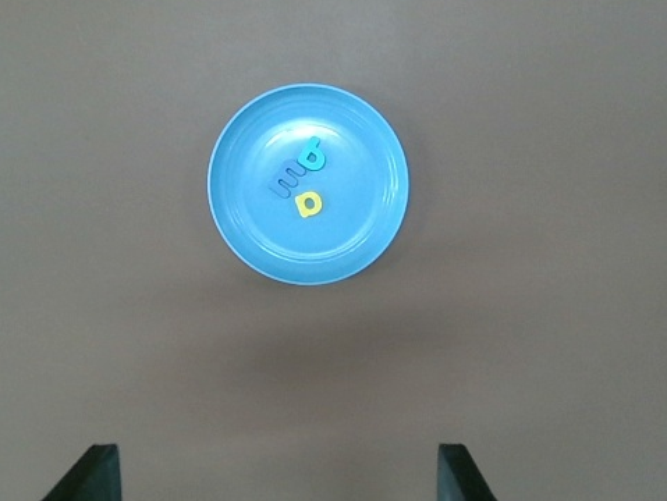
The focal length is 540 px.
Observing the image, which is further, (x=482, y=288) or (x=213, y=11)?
(x=482, y=288)

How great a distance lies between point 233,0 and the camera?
1.691ft

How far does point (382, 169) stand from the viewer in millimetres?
540

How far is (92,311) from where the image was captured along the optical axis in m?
0.58

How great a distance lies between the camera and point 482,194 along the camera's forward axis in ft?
1.84

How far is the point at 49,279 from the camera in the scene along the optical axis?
56.9cm

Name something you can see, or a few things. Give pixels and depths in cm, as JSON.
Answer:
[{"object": "blue plate", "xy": [352, 213], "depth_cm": 55.3}]

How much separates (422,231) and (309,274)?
126 mm

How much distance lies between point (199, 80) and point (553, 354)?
47.4 cm

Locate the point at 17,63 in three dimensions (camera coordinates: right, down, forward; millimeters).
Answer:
(-314, -186, 522)

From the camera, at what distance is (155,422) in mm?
606

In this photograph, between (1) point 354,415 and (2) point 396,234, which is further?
(1) point 354,415

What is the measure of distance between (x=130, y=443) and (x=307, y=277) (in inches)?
11.43

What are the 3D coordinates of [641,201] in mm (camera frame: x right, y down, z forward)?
(318, -51, 566)

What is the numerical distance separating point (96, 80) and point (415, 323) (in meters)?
0.41

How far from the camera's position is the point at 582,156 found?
0.55m

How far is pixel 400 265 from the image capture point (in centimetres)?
57.4
